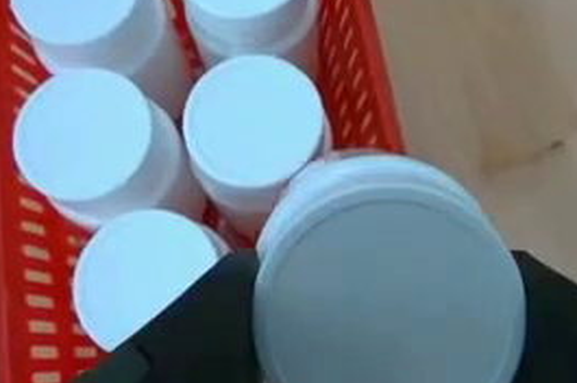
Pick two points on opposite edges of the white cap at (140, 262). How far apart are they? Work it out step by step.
Real span ≈ 3.3 cm
Edges: (82, 321), (185, 218)
Apparent span = √((185 - 82)² + (321 - 218)²) = 146 px
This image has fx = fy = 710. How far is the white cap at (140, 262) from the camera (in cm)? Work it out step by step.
Depth = focal length · real span / apparent span = 710 · 3.3 / 146 = 16.0 cm
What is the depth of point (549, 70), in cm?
25.8
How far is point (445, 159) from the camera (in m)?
0.249
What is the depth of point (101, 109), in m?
0.178
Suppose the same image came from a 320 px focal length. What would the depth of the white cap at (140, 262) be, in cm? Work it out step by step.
Depth = focal length · real span / apparent span = 320 · 3.3 / 146 = 7.2 cm
